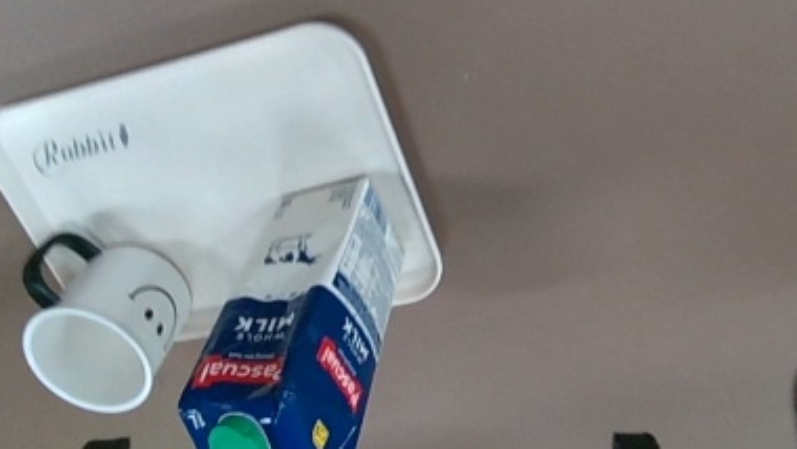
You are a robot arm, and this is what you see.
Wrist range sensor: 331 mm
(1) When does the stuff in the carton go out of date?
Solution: Can't tell from the photo.
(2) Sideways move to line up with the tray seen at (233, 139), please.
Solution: Left 0.119m.
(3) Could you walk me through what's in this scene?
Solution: A white tray with rounded corners lies on a plain brownish surface, with a mug and a blue and white carton standing at its lower edge. The right side of the surface is mostly empty, and small dark shapes poke in along the bottom edge of the picture.
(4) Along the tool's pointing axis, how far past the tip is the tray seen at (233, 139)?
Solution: Around 0.406m.
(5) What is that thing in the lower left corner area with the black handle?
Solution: It's a white mug with a simple smiley face on its side.
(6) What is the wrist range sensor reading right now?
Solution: The wrist range sensor reads 331 mm.
